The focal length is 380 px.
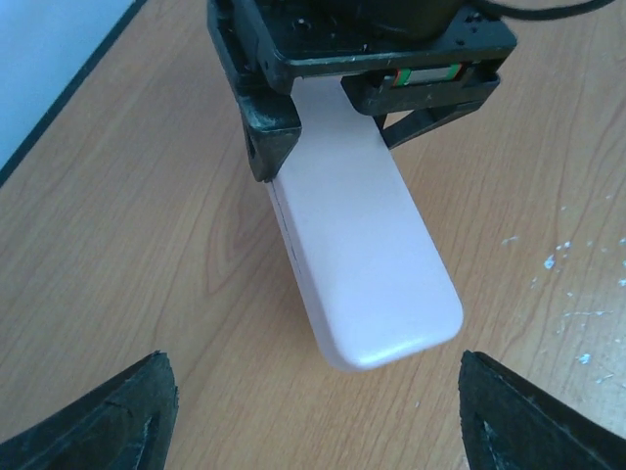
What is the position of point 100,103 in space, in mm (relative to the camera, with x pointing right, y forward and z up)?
(-173, 313, 109)

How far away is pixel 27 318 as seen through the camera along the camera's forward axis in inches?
10.07

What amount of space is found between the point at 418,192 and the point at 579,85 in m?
0.142

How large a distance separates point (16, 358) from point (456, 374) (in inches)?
10.89

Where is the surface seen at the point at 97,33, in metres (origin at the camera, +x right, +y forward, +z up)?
(-0.197, 0.351, 0.188)

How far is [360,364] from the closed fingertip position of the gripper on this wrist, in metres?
0.070

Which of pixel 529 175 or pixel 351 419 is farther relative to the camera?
pixel 529 175

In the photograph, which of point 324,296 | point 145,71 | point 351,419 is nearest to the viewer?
point 324,296

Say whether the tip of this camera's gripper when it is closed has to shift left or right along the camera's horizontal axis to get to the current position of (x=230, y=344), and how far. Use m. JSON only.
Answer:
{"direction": "left", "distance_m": 0.050}

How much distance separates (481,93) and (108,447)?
173mm

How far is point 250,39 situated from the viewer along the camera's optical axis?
0.131m

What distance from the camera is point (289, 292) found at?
242 mm

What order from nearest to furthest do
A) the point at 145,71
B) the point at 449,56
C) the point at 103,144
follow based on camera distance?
the point at 449,56 → the point at 103,144 → the point at 145,71

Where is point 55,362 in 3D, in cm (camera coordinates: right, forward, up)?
(-16.4, 24.4, -8.1)

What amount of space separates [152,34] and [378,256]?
29.6cm

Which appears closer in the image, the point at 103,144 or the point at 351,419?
the point at 351,419

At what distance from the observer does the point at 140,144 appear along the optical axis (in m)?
0.294

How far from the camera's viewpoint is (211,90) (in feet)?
0.996

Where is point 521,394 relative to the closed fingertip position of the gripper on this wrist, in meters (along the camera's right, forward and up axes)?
(0.037, -0.027, 0.006)

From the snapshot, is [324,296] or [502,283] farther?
[502,283]

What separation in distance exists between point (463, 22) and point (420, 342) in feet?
0.423

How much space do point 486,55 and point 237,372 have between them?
20.5cm

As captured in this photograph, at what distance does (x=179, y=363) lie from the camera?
0.235m

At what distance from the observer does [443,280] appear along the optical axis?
0.177 meters

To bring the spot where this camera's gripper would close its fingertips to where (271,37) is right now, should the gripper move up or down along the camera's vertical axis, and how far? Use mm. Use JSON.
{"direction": "up", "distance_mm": 96}

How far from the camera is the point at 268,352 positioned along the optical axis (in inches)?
9.10

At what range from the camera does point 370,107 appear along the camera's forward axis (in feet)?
0.471
